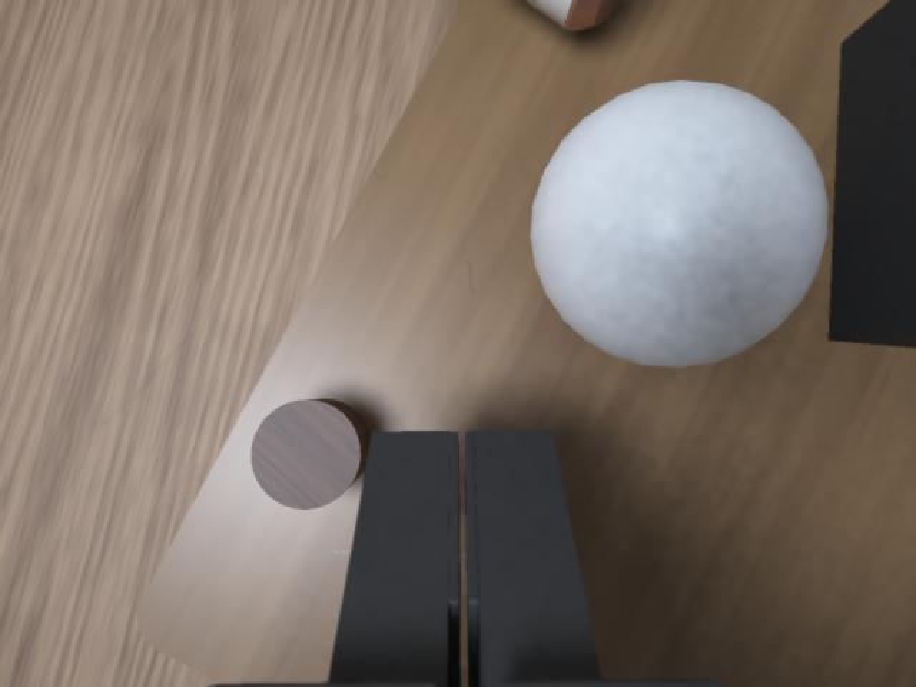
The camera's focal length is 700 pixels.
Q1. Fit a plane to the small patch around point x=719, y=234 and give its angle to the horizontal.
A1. approximately 13 deg

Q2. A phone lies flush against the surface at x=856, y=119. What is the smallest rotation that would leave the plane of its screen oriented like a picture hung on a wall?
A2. approximately 0 deg

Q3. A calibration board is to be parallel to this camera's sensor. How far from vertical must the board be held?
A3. approximately 86 deg

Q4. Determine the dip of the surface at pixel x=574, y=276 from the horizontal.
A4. approximately 64 deg

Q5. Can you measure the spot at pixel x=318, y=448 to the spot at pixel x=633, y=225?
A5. approximately 77 mm

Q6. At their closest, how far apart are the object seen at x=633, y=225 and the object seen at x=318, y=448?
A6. approximately 48 mm

